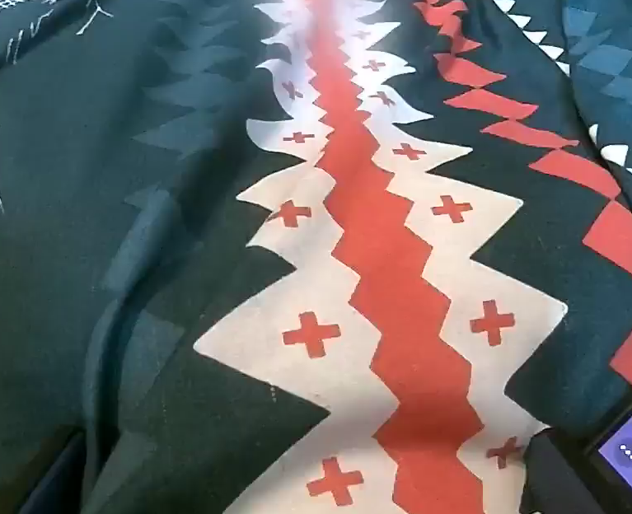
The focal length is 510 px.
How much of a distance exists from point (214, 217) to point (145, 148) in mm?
40

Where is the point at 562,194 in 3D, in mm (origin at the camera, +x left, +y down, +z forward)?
(-68, -18, 129)

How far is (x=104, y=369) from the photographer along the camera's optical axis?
0.333 ft

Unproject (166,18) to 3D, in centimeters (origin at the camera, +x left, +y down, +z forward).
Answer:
(7.2, -11.7, 22.2)

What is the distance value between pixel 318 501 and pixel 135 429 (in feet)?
0.116

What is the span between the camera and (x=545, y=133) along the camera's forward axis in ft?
0.573

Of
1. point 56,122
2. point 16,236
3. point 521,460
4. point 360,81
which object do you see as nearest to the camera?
point 521,460

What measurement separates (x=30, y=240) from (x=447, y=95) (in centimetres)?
16.4

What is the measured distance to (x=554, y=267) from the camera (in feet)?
0.372

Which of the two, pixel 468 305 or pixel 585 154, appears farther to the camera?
pixel 585 154

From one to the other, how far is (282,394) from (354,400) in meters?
0.013

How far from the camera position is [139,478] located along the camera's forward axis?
0.079 metres

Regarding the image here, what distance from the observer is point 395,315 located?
10.1 centimetres

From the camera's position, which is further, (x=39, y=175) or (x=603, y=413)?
(x=39, y=175)

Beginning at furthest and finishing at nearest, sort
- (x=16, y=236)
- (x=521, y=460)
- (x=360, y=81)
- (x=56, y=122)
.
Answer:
(x=360, y=81)
(x=56, y=122)
(x=16, y=236)
(x=521, y=460)

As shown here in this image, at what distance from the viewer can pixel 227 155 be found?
0.500ft

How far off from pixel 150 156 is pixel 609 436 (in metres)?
0.146

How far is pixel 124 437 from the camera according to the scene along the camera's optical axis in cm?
8.4

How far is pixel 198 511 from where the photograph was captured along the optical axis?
79 millimetres

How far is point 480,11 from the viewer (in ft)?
0.814

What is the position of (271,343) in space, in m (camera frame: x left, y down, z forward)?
(0.008, 0.016, 0.092)

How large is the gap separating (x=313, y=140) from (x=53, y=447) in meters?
0.122

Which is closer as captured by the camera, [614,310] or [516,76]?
[614,310]
